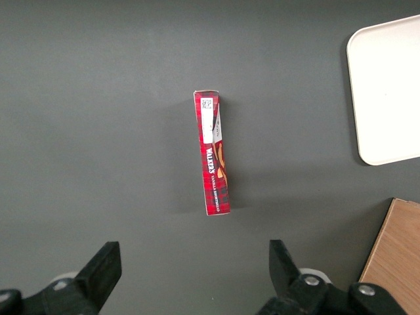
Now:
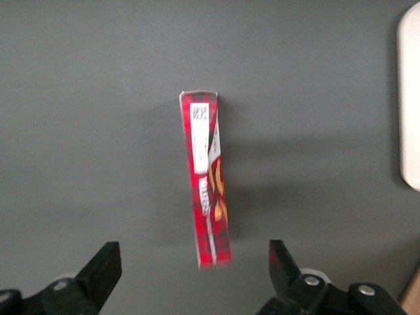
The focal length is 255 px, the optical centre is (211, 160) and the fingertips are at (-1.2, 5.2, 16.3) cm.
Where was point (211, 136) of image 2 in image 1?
[214, 119]
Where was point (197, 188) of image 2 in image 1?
[205, 154]
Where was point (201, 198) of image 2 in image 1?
[208, 162]
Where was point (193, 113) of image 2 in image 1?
[202, 104]
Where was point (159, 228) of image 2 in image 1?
[175, 197]
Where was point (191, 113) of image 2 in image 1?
[201, 104]
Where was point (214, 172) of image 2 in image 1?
[217, 150]
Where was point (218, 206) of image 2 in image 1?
[220, 171]
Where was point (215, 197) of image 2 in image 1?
[218, 164]
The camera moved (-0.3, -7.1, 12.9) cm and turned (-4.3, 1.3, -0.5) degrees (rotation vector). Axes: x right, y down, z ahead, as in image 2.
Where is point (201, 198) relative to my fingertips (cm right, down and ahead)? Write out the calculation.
Same point in image 1: (208, 162)
Lens distortion: small
With the camera's turn undone = (208, 162) rotated by (4.3, -1.3, 0.5) degrees = (202, 143)
Parallax in y = 143 - 198 = -55 px
Pixels from centre = 143 - 160 = -17 px
Depth = (focal length * move down - pixels from centre * move ahead) / parallax = (255 * (-7.1) - (-17) * 12.9) / (-55) = (-1810.5 - (-219.3)) / (-55) = -1591.2 / (-55) = 28.9 cm
Right of the camera = (x - centre x) * depth / focal length = (201 - 211) * 28.9 / 255 = -1.1 cm
Down from the camera = (y - centre y) * depth / focal length = (198 - 160) * 28.9 / 255 = 4.3 cm
Offset = (right, down, depth) - fingertips = (-1.1, 4.3, 28.9) - (-1.2, 5.2, 16.3) = (0.1, -0.9, 12.6) cm
If I closed now, would that point be between the fingertips? no
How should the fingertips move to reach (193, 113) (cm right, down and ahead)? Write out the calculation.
Same point in image 1: (202, 104)
Lens distortion: small
With the camera's turn undone = (202, 104) rotated by (4.3, -1.3, 0.5) degrees = (197, 83)
Parallax in y = 83 - 113 = -30 px
Pixels from centre = 83 - 160 = -77 px
Depth = (focal length * move down - pixels from centre * move ahead) / parallax = (255 * (-7.1) - (-77) * 12.9) / (-30) = (-1810.5 - (-993.3)) / (-30) = -817.2 / (-30) = 27.2 cm
Right of the camera = (x - centre x) * depth / focal length = (193 - 211) * 27.2 / 255 = -1.9 cm
Down from the camera = (y - centre y) * depth / focal length = (113 - 160) * 27.2 / 255 = -5.0 cm
Offset = (right, down, depth) - fingertips = (-1.9, -5.0, 27.2) - (-1.2, 5.2, 16.3) = (-0.7, -10.2, 10.9) cm
If I closed now, would that point be between the fingertips? no
